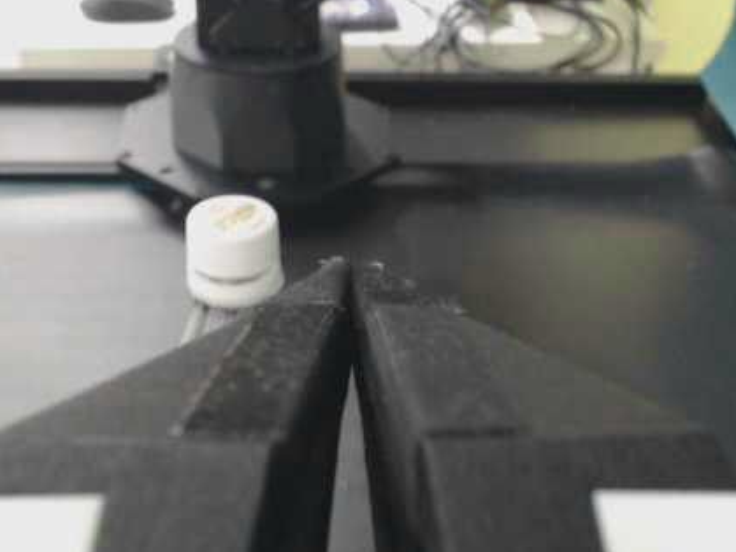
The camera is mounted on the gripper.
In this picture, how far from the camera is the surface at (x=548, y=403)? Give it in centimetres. 9.6 cm
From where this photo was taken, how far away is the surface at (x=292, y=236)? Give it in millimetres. 753 mm
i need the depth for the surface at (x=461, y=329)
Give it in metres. 0.119 m
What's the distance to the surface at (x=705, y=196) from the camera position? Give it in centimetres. 83.3 cm
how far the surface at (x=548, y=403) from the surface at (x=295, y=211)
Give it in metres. 0.677 m
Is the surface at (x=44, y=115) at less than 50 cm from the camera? no
